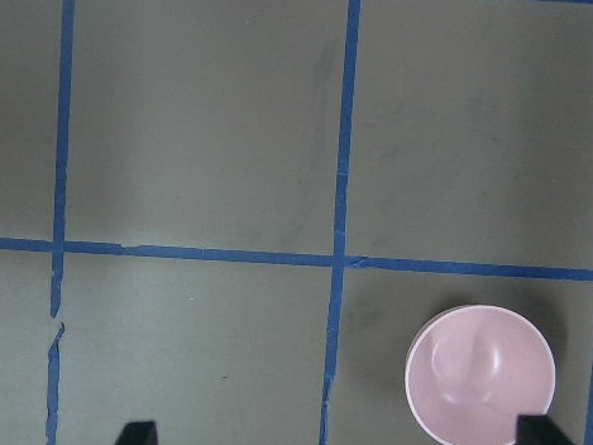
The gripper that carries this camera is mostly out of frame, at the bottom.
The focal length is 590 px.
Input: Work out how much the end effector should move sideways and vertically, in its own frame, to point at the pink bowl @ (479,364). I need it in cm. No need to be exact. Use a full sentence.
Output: To center the pink bowl @ (479,364) on the tool axis, the gripper moves 15 cm right and 11 cm down.
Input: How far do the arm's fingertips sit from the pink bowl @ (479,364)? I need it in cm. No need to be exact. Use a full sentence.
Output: Measured at the fingertips, my distance to the pink bowl @ (479,364) is 40 cm.
